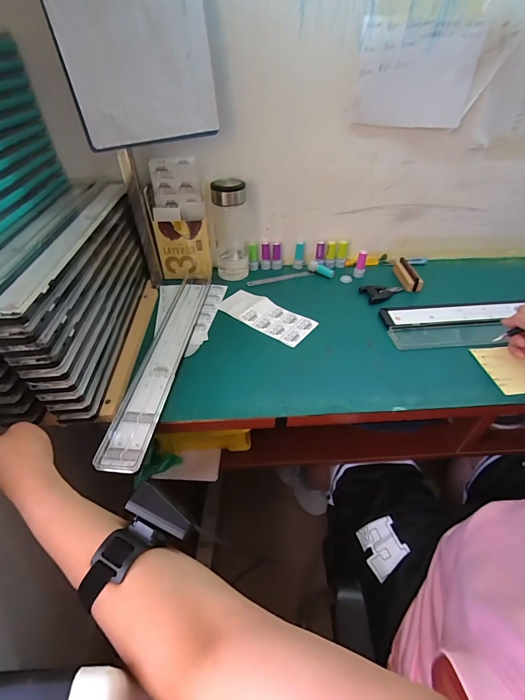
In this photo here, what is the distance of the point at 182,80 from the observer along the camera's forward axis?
1.728 ft

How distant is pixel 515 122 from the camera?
0.65m

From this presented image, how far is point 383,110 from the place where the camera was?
2.088 feet

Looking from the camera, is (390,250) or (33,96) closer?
(33,96)

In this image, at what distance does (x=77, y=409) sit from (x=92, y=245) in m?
0.27

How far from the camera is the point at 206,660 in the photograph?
249mm

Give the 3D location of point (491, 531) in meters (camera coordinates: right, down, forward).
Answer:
(0.240, 0.191, 0.353)

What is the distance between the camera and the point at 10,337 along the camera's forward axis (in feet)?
1.15

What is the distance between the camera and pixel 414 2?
463 mm

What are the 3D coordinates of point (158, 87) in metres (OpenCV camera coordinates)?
(-0.160, -0.404, 0.517)

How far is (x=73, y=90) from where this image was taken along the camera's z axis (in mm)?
460

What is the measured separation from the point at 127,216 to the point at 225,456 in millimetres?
480

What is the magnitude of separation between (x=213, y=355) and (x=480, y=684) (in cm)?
48.2

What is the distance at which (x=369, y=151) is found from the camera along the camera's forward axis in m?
0.65

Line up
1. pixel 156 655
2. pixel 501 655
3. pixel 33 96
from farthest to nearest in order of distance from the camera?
pixel 33 96 → pixel 156 655 → pixel 501 655

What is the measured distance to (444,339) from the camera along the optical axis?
600mm

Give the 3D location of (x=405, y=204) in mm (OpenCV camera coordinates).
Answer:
(309, -315, 727)

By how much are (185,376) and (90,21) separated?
49.1 cm

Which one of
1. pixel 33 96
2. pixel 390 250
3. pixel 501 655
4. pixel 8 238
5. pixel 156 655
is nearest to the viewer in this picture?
pixel 501 655

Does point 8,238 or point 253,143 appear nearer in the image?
point 8,238

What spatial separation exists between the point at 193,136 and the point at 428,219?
52.4 cm

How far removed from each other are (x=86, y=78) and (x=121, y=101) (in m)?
0.05

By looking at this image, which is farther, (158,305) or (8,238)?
(158,305)
